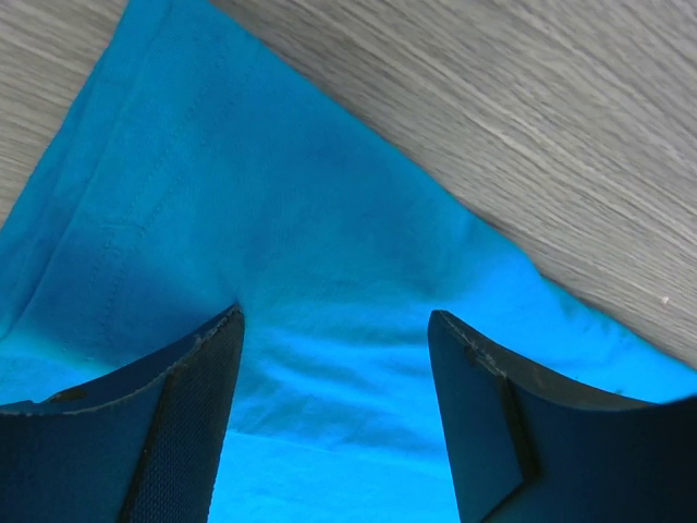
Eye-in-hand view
**Question:** What's the spatial distance between the spot at pixel 604,48 and the spot at pixel 578,319 (centimetres)?
**Answer:** around 10.2 centimetres

**Question:** What is the depth value of the spot at pixel 460,208 (centimetres)?
**Answer:** around 14.9 centimetres

**Question:** Give me the range from the camera to the spot at pixel 102,320. Use centimetres.
**Answer:** around 13.5 centimetres

